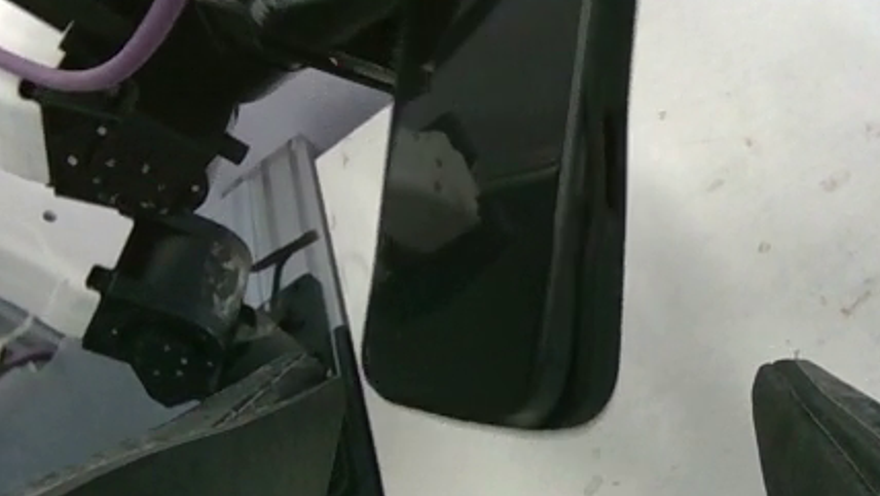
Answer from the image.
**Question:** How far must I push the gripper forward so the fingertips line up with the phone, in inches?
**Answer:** 0.9

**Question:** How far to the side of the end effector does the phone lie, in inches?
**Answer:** left by 0.4

